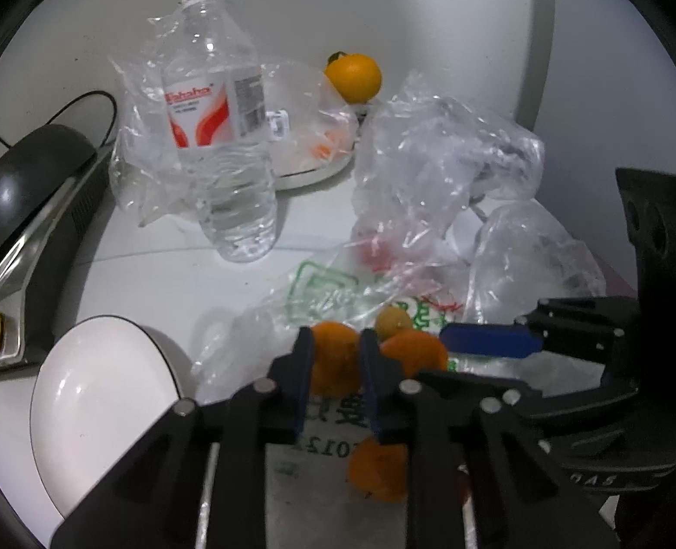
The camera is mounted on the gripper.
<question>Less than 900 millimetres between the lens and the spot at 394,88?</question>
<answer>yes</answer>
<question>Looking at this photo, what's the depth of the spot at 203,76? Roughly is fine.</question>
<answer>104 millimetres</answer>
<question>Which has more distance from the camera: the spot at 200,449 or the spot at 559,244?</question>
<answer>the spot at 559,244</answer>
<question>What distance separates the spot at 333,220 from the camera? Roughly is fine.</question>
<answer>258 millimetres</answer>
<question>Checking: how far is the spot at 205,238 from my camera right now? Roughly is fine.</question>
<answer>240 millimetres</answer>
